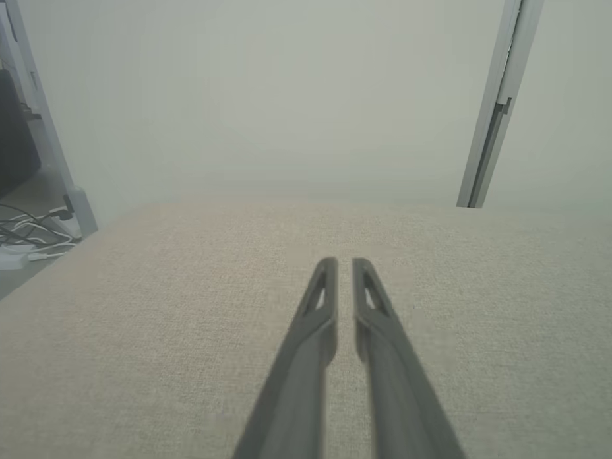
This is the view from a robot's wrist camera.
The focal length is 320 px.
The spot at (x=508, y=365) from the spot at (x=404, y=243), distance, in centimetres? 17.2 cm
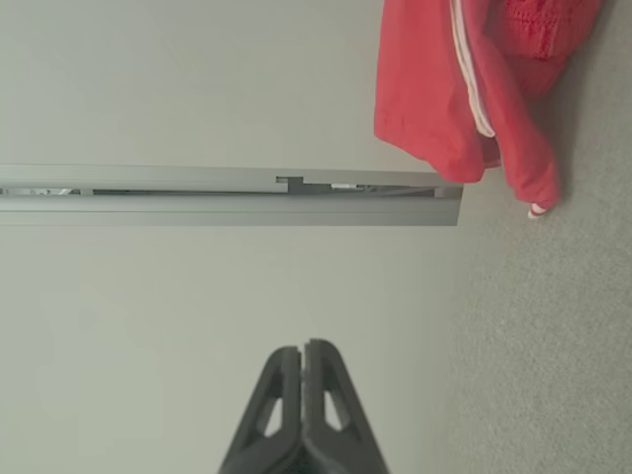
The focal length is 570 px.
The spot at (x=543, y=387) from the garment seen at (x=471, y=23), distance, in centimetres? 17.1 cm
